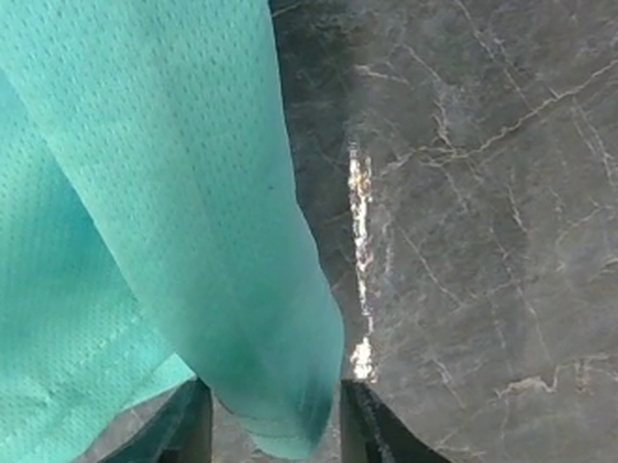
If I'm looking through this camera, how far away is pixel [0, 164], in centimetres? Along the camera's viewing axis, pixel [0, 164] is 12.5 cm out.
How far does the camera sit from the shirt near [122, 126], in centimetres? From the viewpoint of this photo, the shirt near [122, 126] is 9.6 cm away.
What's the depth to pixel [308, 38], in centimetres? Pixel [308, 38] lies at roughly 16.9 cm from the camera.
Please tell me the depth of pixel [405, 447] as seen from the camera. (in centimetres) The distance between the lens and pixel [405, 447] is 10.4 cm.
Measure the straight-line distance from the shirt near [122, 126] to pixel [47, 45]. (in centimetres) Straight-line distance, the shirt near [122, 126] to pixel [47, 45]: 1.3 cm.
Looking at this photo, what's the depth of pixel [191, 327], in centimetres? Pixel [191, 327] sits 11.8 cm from the camera.
13 cm: is pixel [210, 38] farther than that from the camera? (Y/N) N
Where along the depth axis is pixel [4, 158], counting from the camera, in centimetres? The camera sees pixel [4, 158] at a depth of 12.4 cm.
